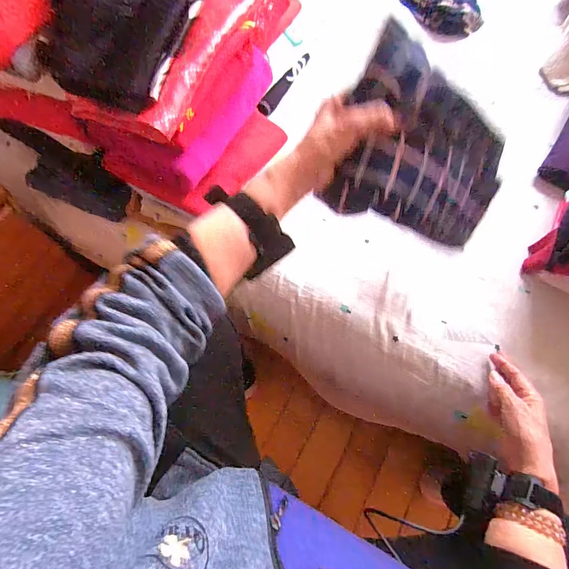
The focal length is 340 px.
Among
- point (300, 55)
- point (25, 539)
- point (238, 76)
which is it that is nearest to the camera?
point (25, 539)

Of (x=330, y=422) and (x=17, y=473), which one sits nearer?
(x=17, y=473)

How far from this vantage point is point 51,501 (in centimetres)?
15.9

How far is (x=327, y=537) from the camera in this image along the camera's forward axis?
0.301m

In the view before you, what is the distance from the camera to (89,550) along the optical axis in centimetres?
15.6

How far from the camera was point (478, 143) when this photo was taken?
401 millimetres

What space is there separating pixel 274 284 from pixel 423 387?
0.983 ft

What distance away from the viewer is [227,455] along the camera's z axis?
477 millimetres

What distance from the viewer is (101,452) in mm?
190

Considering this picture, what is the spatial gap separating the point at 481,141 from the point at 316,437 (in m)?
0.743

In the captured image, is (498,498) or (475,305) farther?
(475,305)

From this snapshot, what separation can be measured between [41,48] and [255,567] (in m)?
0.608

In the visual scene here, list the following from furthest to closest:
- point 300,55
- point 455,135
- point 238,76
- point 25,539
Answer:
point 300,55, point 238,76, point 455,135, point 25,539

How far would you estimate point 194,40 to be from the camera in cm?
47.0

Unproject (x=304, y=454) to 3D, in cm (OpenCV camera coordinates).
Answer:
(5.0, 43.2, 86.1)

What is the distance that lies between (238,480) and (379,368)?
32.0cm

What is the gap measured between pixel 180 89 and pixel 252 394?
0.699 meters

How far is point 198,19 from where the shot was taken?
0.481m

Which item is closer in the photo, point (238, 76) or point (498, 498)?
point (498, 498)

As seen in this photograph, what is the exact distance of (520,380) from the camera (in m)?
0.481

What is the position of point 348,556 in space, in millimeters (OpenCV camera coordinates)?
(56, 235, 293)

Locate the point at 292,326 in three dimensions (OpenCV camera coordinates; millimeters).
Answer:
(15, 75, 595)

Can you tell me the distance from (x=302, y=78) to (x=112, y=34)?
18.27 inches
